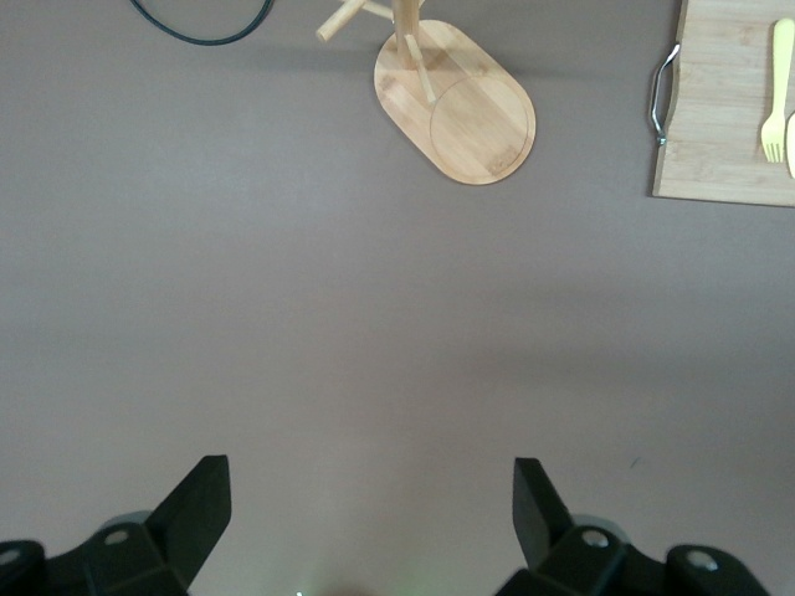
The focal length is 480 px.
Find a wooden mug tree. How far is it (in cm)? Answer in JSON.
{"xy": [460, 106], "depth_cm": 58.2}
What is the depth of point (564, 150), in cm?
59.6
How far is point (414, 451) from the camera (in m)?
0.665
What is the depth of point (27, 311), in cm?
64.9
